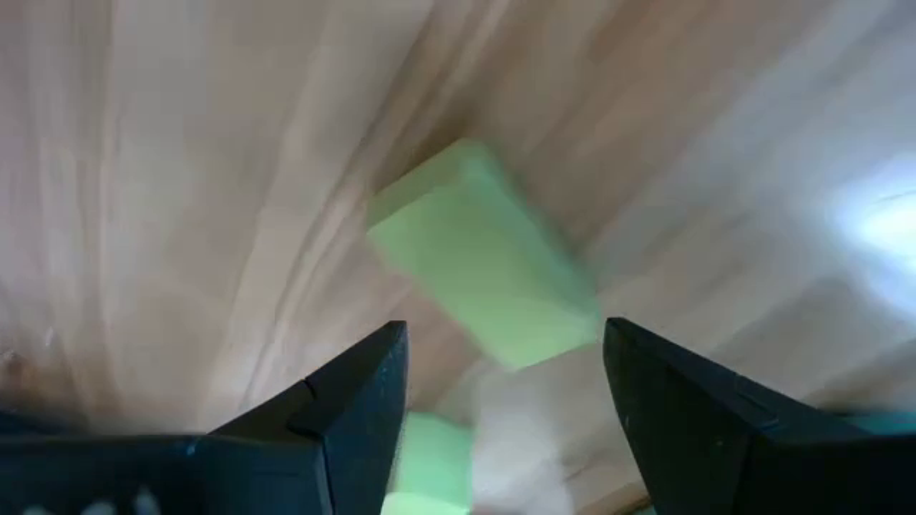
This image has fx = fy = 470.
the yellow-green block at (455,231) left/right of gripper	Left
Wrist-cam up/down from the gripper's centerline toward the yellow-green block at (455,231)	Up
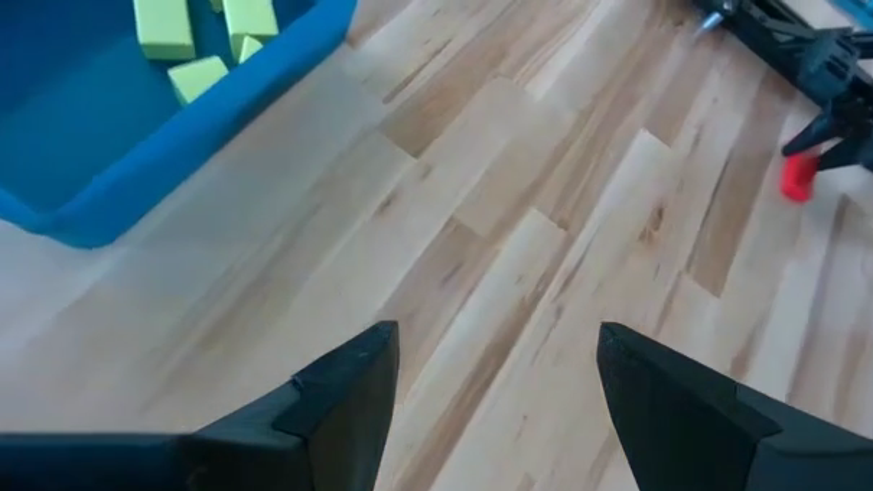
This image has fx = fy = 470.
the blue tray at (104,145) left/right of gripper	Left
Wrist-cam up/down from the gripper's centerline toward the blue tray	Up
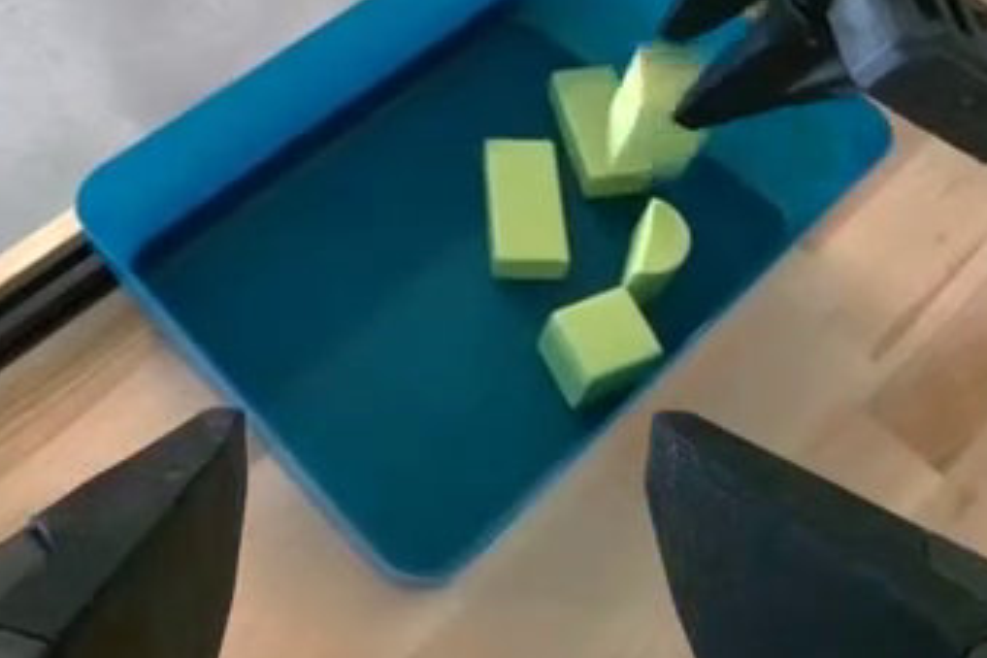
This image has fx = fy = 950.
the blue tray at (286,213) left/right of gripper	Left
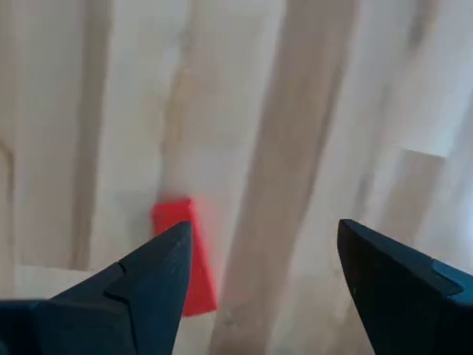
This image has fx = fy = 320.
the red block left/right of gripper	Left
